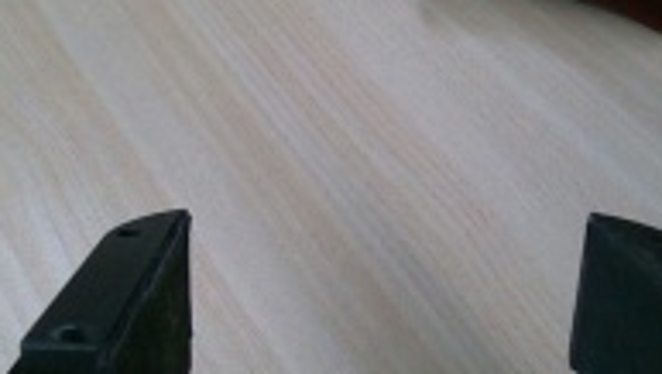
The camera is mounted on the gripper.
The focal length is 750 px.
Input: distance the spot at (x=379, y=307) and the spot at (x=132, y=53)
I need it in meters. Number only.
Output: 0.097
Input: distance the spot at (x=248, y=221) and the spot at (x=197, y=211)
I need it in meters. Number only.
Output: 0.014
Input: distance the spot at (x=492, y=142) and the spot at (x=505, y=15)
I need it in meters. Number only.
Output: 0.034
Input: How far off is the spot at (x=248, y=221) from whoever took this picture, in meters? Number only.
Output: 0.179
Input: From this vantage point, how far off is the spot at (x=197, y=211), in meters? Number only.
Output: 0.182
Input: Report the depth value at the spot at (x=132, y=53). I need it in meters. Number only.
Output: 0.202
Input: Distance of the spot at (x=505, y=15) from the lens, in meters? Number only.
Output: 0.185
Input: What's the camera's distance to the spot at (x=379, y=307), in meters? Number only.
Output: 0.166
